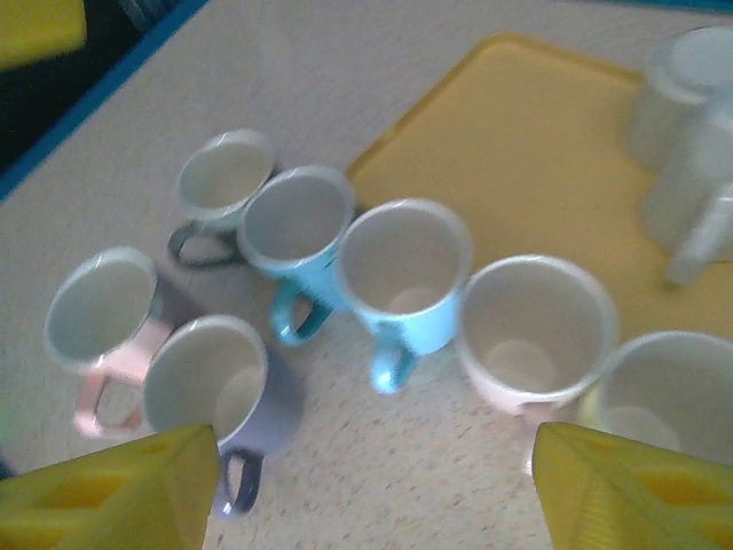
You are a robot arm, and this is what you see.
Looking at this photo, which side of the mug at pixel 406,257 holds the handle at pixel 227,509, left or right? left
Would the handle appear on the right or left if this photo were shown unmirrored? left
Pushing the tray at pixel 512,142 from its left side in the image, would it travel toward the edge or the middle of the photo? the edge
